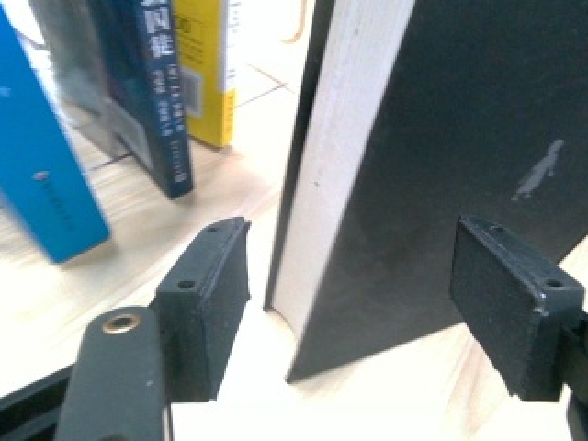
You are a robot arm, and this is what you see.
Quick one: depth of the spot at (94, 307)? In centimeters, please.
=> 18.0 cm
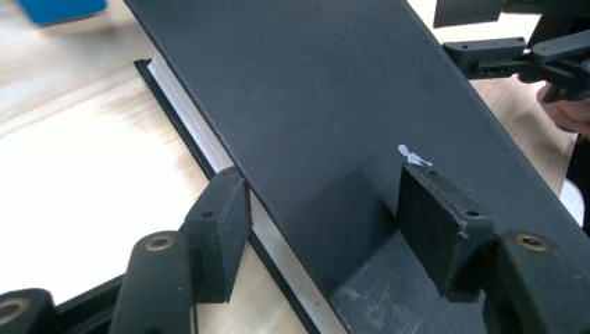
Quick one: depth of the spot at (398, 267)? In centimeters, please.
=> 9.6 cm
